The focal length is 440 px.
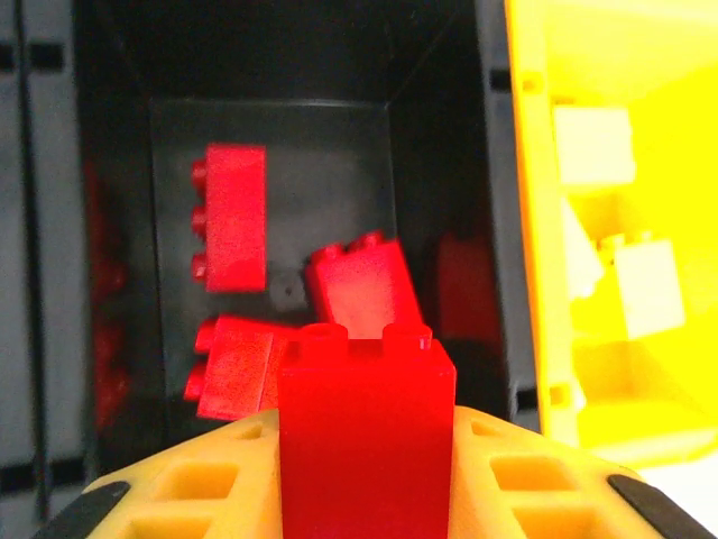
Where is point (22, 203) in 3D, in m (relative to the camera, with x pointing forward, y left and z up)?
(0.091, 0.070, 0.014)

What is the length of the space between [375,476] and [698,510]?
250 millimetres

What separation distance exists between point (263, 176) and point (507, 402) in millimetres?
103

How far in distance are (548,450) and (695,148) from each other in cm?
17.6

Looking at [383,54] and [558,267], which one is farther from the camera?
[383,54]

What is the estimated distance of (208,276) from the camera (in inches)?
5.60

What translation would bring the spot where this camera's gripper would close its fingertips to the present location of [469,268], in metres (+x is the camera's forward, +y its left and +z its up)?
(0.042, -0.032, 0.035)

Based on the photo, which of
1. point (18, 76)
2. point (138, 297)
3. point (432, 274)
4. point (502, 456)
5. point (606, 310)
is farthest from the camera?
point (606, 310)

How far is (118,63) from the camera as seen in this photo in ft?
0.432

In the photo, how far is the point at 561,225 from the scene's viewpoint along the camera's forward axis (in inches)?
4.88

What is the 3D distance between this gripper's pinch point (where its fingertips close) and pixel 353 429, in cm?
2.0

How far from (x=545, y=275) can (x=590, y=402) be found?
0.409 ft

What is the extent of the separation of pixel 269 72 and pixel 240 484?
142 mm

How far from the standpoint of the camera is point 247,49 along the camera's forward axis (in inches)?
5.72

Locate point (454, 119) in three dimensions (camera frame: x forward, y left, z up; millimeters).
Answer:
(138, -30, 47)

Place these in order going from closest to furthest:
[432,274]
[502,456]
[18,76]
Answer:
[502,456]
[18,76]
[432,274]

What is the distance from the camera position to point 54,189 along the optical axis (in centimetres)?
9.4

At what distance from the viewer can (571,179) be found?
7.08 inches

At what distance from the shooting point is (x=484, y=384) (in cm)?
13.1

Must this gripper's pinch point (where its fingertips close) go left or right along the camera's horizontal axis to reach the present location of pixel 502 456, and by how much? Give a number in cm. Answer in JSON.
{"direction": "right", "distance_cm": 2.1}

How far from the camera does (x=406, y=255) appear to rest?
18.4 cm

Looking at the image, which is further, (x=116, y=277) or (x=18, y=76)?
(x=116, y=277)

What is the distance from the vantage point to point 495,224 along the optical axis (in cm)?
12.1

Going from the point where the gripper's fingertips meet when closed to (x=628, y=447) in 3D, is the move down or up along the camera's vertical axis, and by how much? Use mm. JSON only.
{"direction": "down", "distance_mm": 34}

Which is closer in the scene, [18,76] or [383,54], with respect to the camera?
[18,76]

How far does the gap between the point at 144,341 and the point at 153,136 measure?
0.080 metres

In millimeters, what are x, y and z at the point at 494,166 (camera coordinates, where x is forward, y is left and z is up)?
(121, -37, 28)
